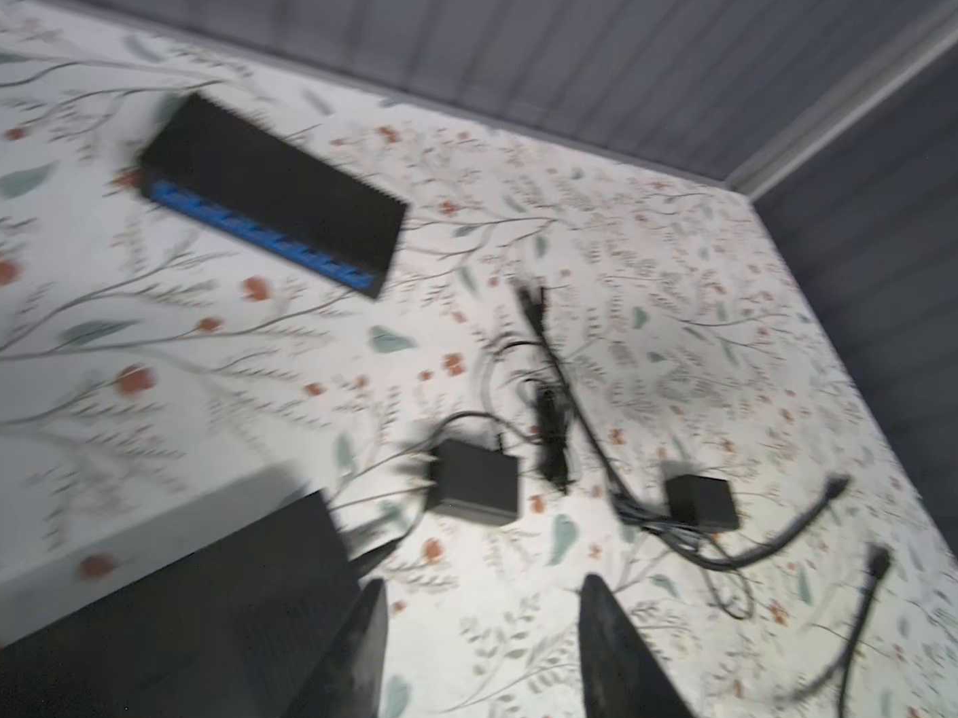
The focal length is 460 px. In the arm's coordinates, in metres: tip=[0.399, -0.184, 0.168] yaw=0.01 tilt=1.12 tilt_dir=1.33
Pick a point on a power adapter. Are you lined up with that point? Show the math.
Power adapter: pixel (475, 475)
Where the gripper would land if lowered straight down: (323, 641)
Error right in the image ≈ 0.064 m
Error up in the image ≈ 0.072 m
Image right, in the arm's axes = (cos(yaw), sin(yaw)) = (cos(0.01), sin(0.01)) = (1.000, 0.010)
Image up, in the arm's axes = (-sin(yaw), cos(yaw)) = (-0.010, 1.000)
Move = error right × image right + error up × image up = 0.064 × (1.000, 0.010) + 0.072 × (-0.010, 1.000) = (0.063, 0.073) m
Goal = tip + move = (0.399, -0.184) + (0.063, 0.073) = (0.462, -0.111) m
Distance to move = √(0.063² + 0.073²) = 0.096 m
Lined up (within 0.02 m)? 0.096 ≥ 0.02, so no
